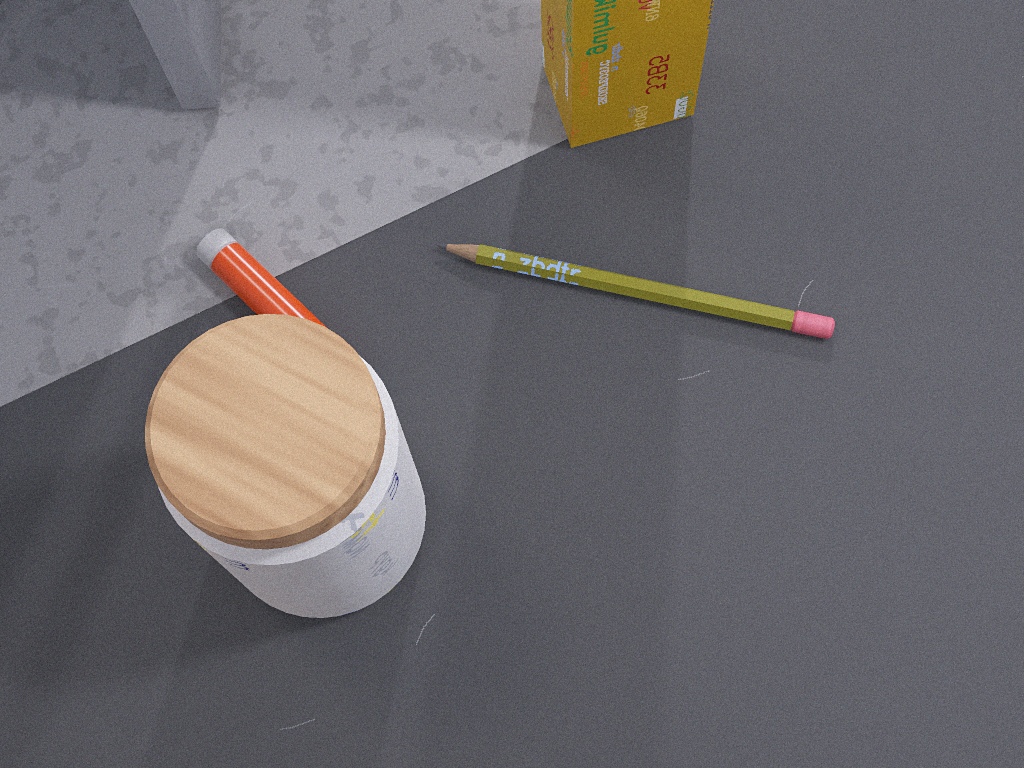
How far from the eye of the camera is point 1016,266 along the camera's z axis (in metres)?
0.486

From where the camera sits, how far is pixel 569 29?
44.1 cm

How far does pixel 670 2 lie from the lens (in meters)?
0.436

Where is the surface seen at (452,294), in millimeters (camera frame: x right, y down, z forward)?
(-21, -31, 490)

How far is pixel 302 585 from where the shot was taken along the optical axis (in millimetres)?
398

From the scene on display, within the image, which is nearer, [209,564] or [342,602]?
[342,602]

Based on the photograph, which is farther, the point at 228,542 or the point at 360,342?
the point at 360,342

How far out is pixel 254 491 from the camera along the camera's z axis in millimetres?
356

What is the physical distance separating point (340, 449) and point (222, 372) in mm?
39

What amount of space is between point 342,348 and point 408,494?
6.1cm

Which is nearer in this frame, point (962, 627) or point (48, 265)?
point (962, 627)

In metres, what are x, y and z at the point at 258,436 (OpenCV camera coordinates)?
(-0.066, 0.014, 0.360)

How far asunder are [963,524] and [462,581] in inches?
6.52

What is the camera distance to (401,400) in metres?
0.477

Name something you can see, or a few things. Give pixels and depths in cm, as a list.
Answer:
- pencil (646, 289): 48.0 cm

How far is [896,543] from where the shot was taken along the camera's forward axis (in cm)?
45.5

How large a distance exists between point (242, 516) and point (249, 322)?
0.053 m

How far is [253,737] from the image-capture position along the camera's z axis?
1.448 ft
